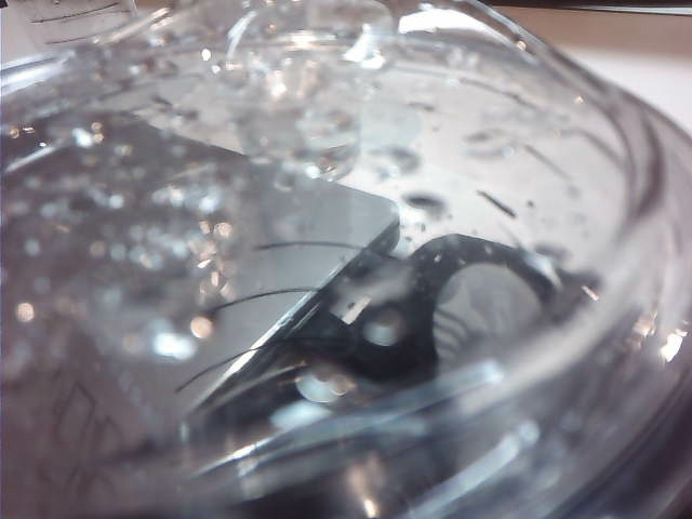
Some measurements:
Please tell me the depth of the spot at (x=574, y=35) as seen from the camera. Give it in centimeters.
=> 41.7
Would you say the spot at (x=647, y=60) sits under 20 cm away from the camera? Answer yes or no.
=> No.
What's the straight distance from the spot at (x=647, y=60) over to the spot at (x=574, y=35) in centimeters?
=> 7.9
